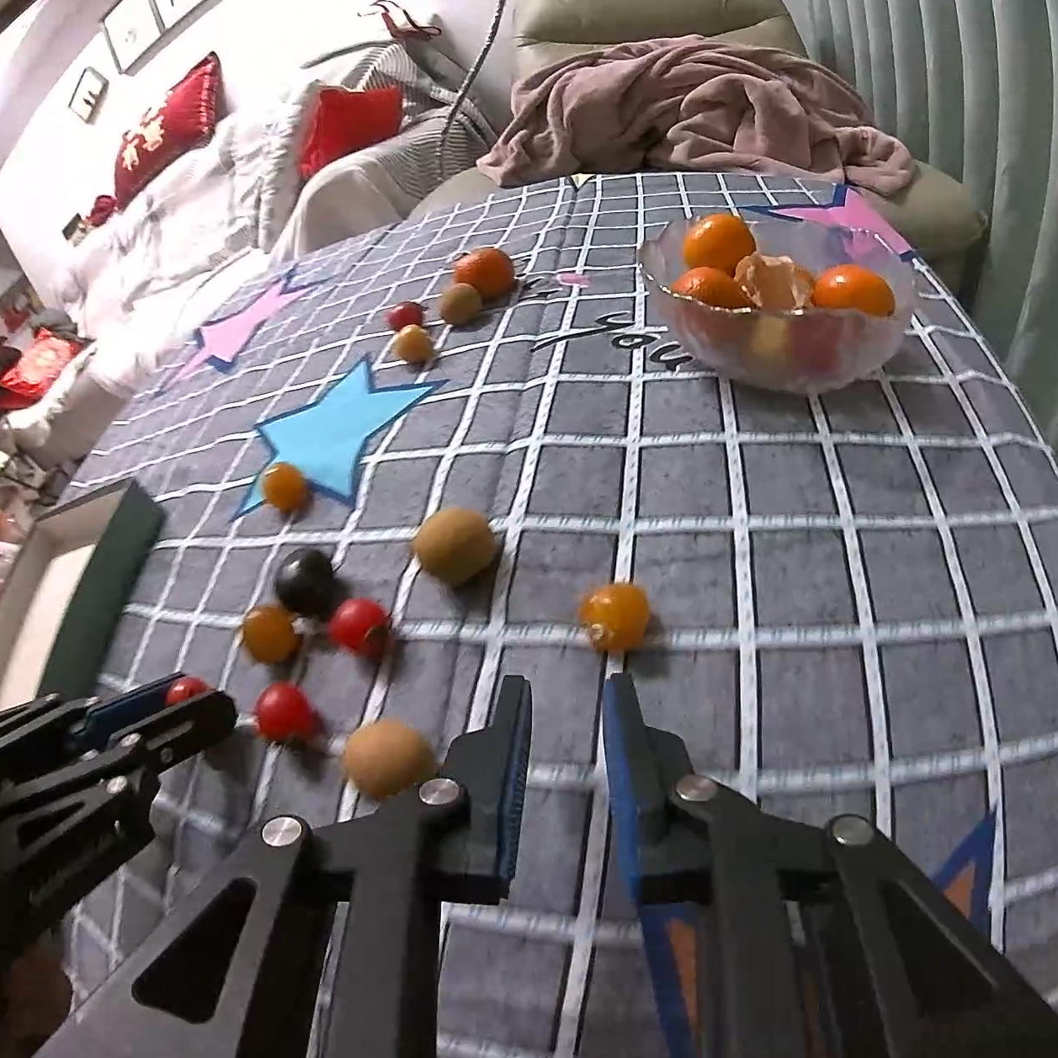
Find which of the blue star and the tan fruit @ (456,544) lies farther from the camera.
the blue star
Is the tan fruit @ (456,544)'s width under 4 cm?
yes
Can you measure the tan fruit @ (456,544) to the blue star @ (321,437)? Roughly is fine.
15 cm
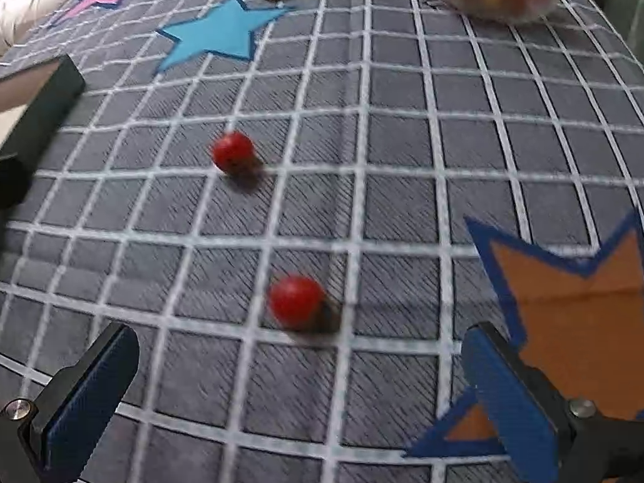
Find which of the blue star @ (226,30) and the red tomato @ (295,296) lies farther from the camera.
the blue star
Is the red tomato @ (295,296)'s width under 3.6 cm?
yes
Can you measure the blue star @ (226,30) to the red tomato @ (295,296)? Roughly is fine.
25 cm
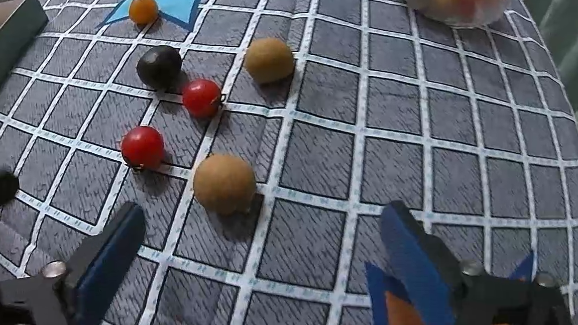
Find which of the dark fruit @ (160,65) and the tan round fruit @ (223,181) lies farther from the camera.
the dark fruit
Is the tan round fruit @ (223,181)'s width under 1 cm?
no
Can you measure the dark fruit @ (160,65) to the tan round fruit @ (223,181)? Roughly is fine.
8 cm
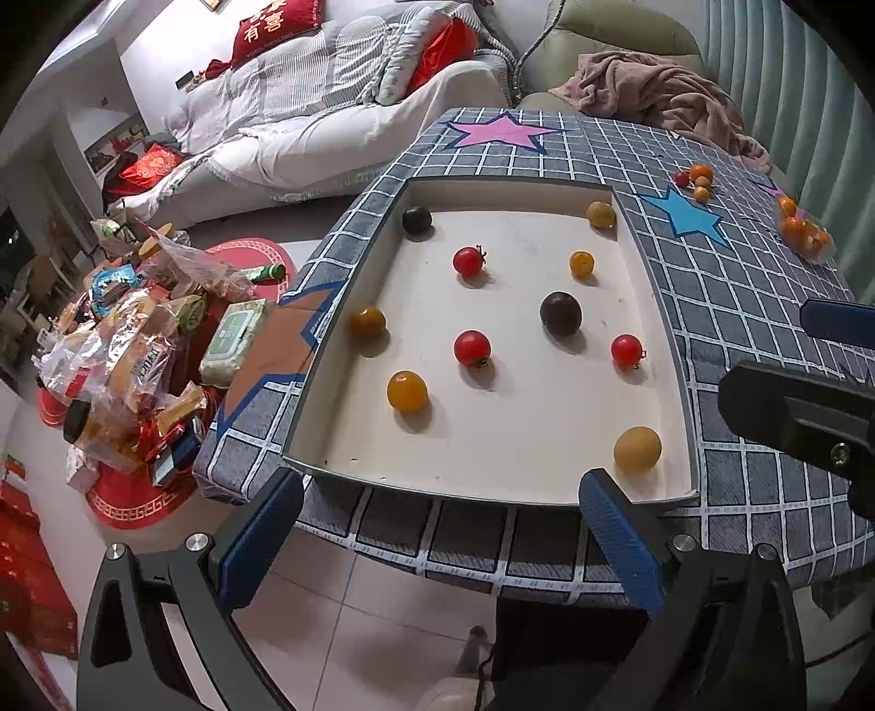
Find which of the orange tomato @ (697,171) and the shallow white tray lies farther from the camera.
the orange tomato
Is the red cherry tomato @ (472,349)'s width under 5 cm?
yes
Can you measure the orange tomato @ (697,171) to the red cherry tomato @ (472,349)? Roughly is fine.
47 cm
